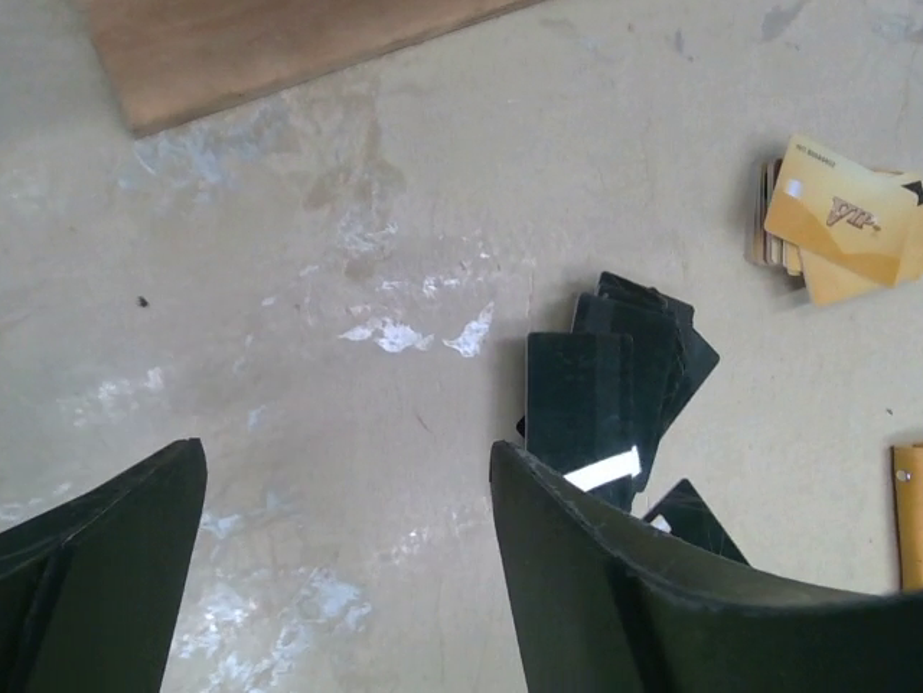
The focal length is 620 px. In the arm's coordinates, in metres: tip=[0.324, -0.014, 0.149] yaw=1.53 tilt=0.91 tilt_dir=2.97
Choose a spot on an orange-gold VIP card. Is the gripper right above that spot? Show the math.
Orange-gold VIP card: at (841, 212)
Going straight down, the gripper lands at: (305, 422)
Error right in the image ~ 0.272 m
Error up in the image ~ 0.107 m
Image right, in the arm's axes = (cos(yaw), sin(yaw)) = (cos(1.53), sin(1.53)) = (0.041, 0.999)
Image up, in the arm's axes = (-sin(yaw), cos(yaw)) = (-0.999, 0.041)
Move = error right * image right + error up * image up = 0.272 * (0.041, 0.999) + 0.107 * (-0.999, 0.041) = (-0.096, 0.276) m
Target = tip + move = (0.324, -0.014) + (-0.096, 0.276) = (0.228, 0.262) m
Distance to move = sqrt((-0.096)**2 + 0.276**2) = 0.292 m
Lined up (within 0.02 m)? 0.292 >= 0.02, so no
